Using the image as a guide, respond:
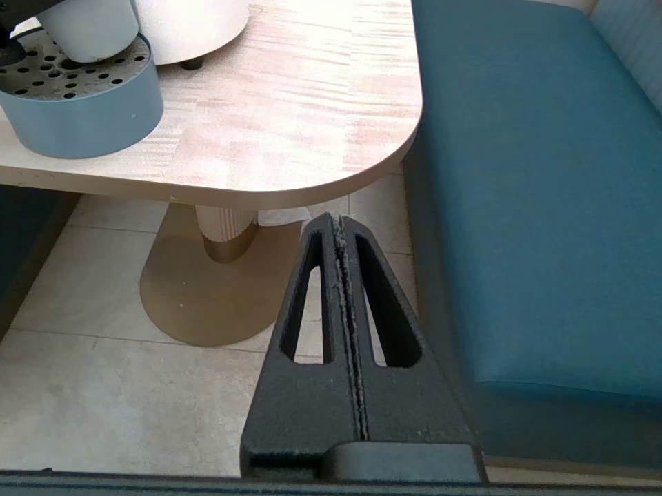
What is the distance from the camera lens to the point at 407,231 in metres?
1.287

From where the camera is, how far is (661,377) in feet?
1.909

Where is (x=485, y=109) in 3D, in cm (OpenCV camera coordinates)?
(29.9, -27.1, 89.0)

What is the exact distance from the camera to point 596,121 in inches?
34.81

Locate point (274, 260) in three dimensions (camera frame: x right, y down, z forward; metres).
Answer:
(-0.153, 0.032, 1.163)

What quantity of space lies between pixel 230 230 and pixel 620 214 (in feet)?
2.535

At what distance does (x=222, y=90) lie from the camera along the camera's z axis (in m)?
0.389

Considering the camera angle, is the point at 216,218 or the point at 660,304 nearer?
the point at 660,304

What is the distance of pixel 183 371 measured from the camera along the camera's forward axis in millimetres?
971

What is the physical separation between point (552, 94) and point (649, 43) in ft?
0.941

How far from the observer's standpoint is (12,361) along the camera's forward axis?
95.5 centimetres

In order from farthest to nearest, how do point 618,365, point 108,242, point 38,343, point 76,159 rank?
point 108,242 → point 38,343 → point 618,365 → point 76,159

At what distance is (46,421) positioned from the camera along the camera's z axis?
2.904 ft

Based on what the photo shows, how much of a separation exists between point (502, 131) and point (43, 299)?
1115mm

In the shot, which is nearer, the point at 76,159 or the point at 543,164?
the point at 76,159

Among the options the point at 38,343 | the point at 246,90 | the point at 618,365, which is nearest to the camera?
the point at 246,90

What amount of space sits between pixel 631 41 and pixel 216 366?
1.204 meters

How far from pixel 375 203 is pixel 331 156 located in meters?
1.019

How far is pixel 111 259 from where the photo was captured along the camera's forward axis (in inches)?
44.98

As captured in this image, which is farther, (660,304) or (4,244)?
(4,244)

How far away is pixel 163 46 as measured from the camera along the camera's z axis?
37.5cm

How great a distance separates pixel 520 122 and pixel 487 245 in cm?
32.6

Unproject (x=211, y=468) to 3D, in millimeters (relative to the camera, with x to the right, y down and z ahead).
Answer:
(-240, 442, 864)
